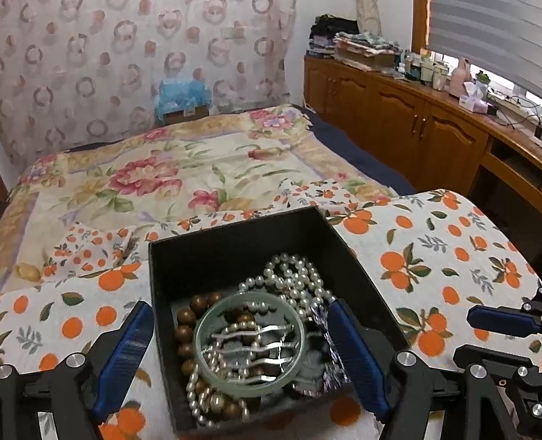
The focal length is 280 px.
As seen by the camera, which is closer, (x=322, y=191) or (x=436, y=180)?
(x=322, y=191)

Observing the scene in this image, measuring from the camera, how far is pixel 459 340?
0.179 m

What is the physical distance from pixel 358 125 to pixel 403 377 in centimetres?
181.9

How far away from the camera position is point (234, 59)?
5.615 feet

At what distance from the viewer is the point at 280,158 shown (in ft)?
3.225

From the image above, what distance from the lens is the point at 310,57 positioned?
1858 mm

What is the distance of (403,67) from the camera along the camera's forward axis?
4.676ft

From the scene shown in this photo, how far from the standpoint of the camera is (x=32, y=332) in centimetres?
16.0

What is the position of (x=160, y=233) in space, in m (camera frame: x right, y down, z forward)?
(-0.255, 0.030, 0.600)

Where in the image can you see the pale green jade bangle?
(250,343)

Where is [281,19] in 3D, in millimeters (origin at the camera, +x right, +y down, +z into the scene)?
(116, -1457, 1618)

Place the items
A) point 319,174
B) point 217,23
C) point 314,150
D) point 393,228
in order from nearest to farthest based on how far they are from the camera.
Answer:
1. point 393,228
2. point 319,174
3. point 314,150
4. point 217,23

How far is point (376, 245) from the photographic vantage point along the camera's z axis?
26.0 cm

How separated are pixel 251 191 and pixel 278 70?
4.866 feet

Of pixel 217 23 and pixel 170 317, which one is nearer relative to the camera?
pixel 170 317

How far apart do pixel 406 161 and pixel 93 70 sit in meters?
1.995

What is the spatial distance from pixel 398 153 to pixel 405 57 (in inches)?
28.65

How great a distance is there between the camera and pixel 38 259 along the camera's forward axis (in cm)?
53.7

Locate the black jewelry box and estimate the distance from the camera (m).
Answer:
[237,236], 0.197 m
